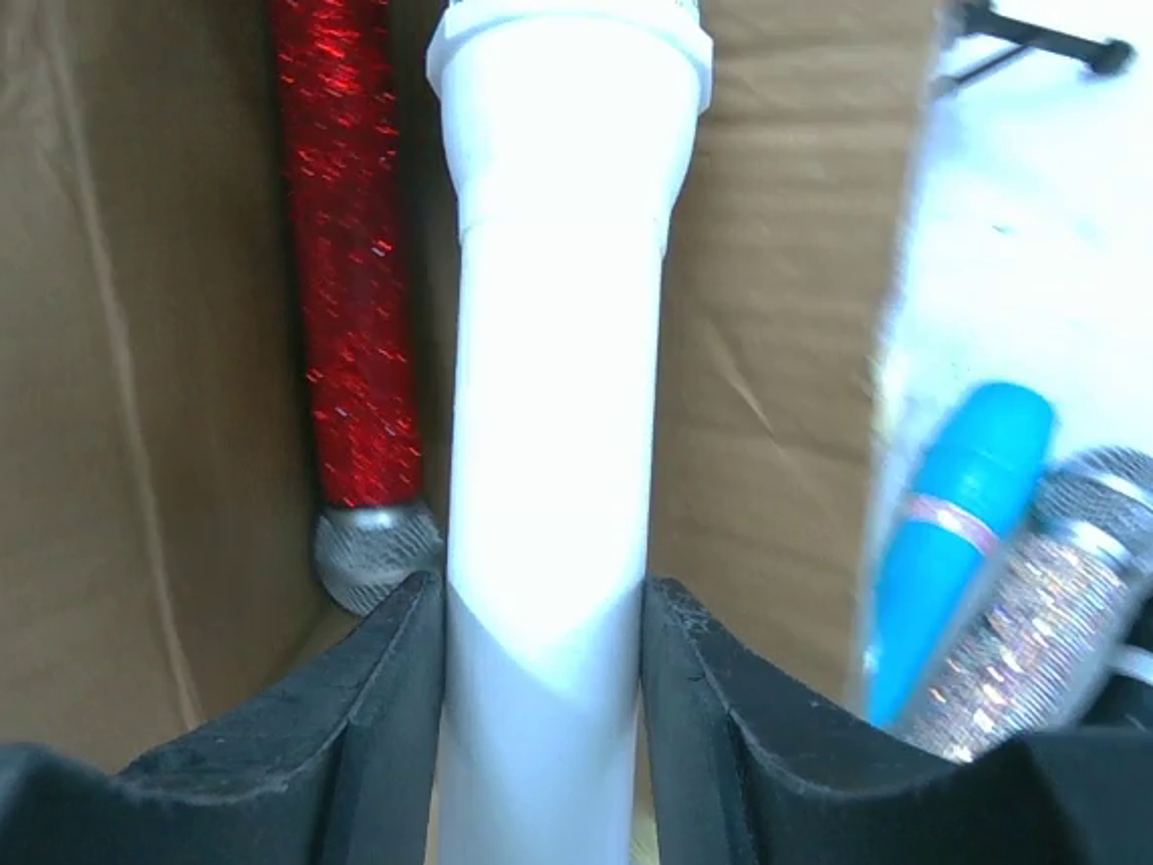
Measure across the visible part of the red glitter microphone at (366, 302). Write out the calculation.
True size ≈ 3.4 cm
Opposite edges: (301, 308), (403, 300)
Size in pixels = √((403 − 301)² + (308 − 300)²) = 102 px
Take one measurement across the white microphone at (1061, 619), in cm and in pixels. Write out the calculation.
True size ≈ 4.6 cm
Opposite edges: (999, 582), (1112, 650)
Size in pixels = √((1112 − 999)² + (650 − 582)²) = 132 px
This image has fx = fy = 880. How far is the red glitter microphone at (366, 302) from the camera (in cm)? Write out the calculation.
Depth = focal length × true size / size in pixels = 880 × 3.4 / 102 = 29.3 cm
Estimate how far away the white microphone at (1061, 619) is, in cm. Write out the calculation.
Depth = focal length × true size / size in pixels = 880 × 4.6 / 132 = 30.7 cm
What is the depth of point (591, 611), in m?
0.130
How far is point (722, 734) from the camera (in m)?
0.080
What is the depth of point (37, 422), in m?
0.190
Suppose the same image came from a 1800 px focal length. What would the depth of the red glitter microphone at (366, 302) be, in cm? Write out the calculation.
Depth = focal length × true size / size in pixels = 1800 × 3.4 / 102 = 60.0 cm
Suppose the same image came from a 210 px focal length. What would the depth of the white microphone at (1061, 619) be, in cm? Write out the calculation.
Depth = focal length × true size / size in pixels = 210 × 4.6 / 132 = 7.3 cm
